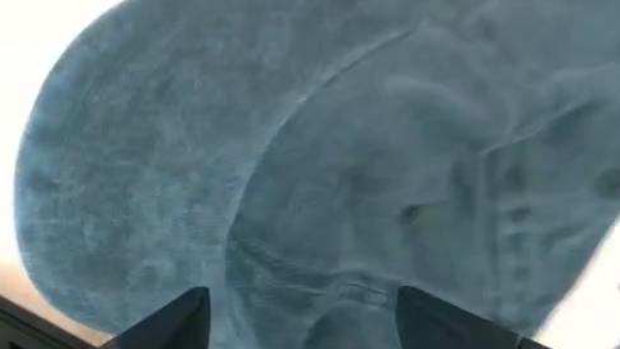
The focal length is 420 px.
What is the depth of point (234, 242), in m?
0.158
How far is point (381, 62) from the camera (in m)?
0.146
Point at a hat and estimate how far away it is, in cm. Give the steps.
Position in the image: (304, 153)
Opposite edges: (18, 231), (606, 231)
Span in pixels = 606 - 18 = 588 px
Physical span ~ 22.8 cm
Distance from the camera = focal length * physical span / span in pixels = 420 * 22.8 / 588 = 16.3 cm
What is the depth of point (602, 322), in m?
0.182
